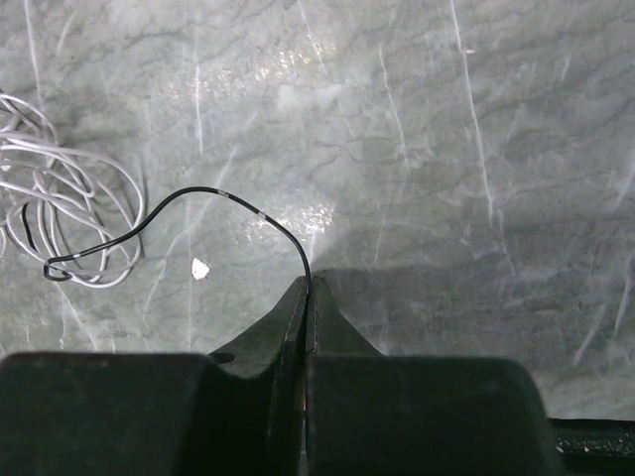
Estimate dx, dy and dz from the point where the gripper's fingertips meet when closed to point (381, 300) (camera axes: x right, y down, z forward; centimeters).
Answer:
(2.6, 0.6, -0.3)

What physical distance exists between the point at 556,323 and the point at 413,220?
0.194 feet

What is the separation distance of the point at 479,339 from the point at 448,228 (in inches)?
1.71

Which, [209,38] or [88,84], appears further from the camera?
[88,84]

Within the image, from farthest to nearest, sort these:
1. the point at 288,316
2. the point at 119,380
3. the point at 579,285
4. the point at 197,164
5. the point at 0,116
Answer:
1. the point at 0,116
2. the point at 197,164
3. the point at 579,285
4. the point at 288,316
5. the point at 119,380

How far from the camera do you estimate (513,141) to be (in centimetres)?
11.6

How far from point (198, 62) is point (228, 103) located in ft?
0.057

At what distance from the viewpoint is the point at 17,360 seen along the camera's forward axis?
3.3 cm

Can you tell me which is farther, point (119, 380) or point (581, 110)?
point (581, 110)

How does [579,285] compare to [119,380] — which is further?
[579,285]

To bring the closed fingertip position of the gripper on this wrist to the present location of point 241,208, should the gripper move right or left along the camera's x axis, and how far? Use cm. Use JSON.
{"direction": "left", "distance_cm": 2.7}

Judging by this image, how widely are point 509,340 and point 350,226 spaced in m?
0.069

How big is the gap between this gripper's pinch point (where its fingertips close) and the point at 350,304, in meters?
0.017

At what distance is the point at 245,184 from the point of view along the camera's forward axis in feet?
0.482

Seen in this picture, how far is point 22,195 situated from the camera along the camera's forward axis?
18.3 cm

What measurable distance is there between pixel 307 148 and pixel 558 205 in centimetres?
8.2

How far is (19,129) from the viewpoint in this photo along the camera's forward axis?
0.171 metres

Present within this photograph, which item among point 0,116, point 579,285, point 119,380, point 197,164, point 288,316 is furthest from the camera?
point 0,116

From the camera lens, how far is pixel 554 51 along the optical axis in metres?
0.106

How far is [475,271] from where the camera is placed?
13.2 cm

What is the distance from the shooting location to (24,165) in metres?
0.173

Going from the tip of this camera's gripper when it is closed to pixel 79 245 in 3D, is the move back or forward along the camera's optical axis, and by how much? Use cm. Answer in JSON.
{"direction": "forward", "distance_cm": 3.3}

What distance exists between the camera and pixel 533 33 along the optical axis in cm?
10.6

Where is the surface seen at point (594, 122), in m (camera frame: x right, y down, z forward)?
(0.076, -0.032, 0.109)

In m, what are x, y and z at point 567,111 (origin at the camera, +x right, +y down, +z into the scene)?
(0.069, -0.036, 0.110)

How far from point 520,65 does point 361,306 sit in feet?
0.311

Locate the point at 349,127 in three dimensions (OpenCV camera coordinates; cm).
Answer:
(0.8, -3.6, 12.9)
